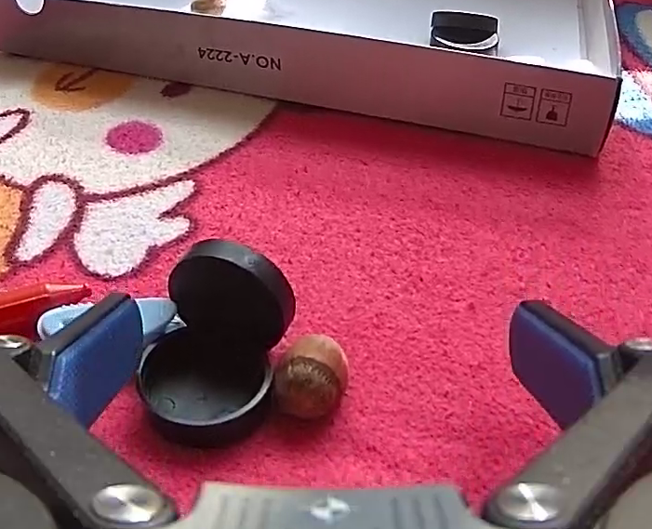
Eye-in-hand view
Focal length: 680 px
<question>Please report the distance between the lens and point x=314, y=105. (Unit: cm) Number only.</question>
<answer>28.2</answer>
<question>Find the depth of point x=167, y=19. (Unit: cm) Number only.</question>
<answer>27.3</answer>
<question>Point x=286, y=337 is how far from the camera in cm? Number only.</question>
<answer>19.4</answer>
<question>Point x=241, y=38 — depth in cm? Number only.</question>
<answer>26.9</answer>
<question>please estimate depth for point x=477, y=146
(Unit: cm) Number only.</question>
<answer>26.3</answer>
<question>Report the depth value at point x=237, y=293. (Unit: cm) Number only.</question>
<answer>17.1</answer>
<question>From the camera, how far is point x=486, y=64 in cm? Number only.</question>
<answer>24.5</answer>
